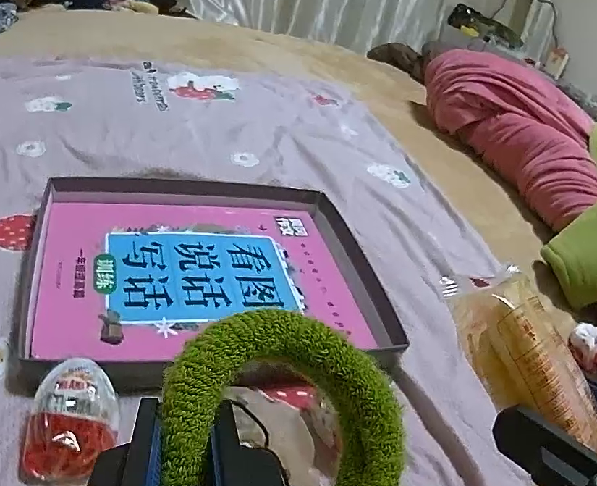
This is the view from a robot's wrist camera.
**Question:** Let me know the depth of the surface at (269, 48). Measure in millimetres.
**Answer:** The camera is 1294 mm from the surface at (269, 48).

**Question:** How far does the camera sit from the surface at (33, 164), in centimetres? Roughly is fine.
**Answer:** Depth: 44 cm.

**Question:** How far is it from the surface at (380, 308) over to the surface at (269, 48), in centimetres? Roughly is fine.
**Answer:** It's about 111 cm.

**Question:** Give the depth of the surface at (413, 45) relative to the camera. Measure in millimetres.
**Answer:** Looks like 2999 mm.

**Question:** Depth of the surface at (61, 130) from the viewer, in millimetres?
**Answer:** It's 518 mm away.

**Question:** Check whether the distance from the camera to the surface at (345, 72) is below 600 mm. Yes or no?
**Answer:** No

